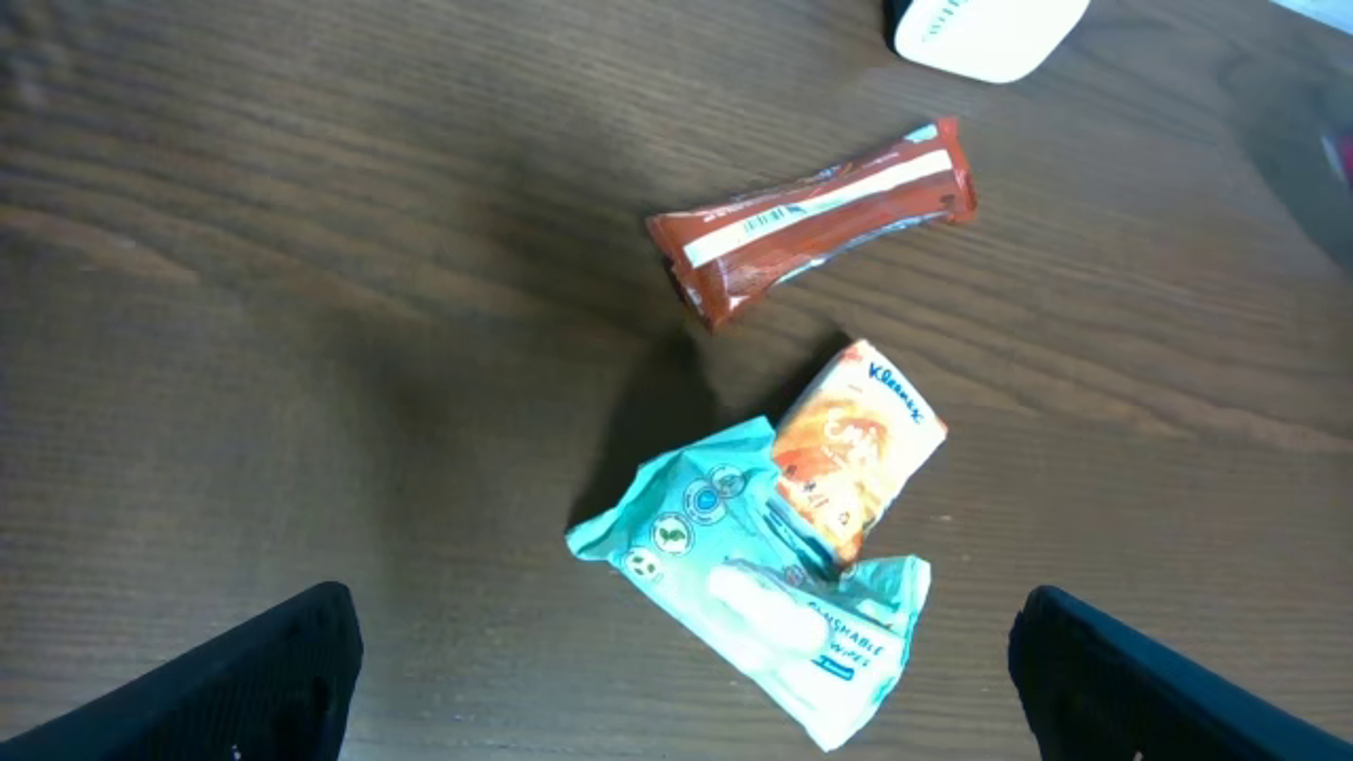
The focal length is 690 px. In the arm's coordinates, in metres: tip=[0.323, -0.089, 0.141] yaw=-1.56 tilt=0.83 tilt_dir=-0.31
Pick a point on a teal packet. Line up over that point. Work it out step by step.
Teal packet: pixel (698, 537)
Spot straight below the gripper: (531, 616)
Error right in the image ≈ 0.042 m
Error up in the image ≈ 0.024 m
Image right, in the arm's axes = (cos(yaw), sin(yaw)) = (cos(-1.56), sin(-1.56)) = (0.011, -1.000)
Image up, in the arm's axes = (-sin(yaw), cos(yaw)) = (1.000, 0.011)
Move = error right × image right + error up × image up = 0.042 × (0.011, -1.000) + 0.024 × (1.000, 0.011) = (0.024, -0.042) m
Target = tip + move = (0.323, -0.089) + (0.024, -0.042) = (0.347, -0.131) m
Distance to move = √(0.024² + (-0.042)²) = 0.048 m
Lined up to begin with (within 0.02 m)? 0.048 ≥ 0.02, so no
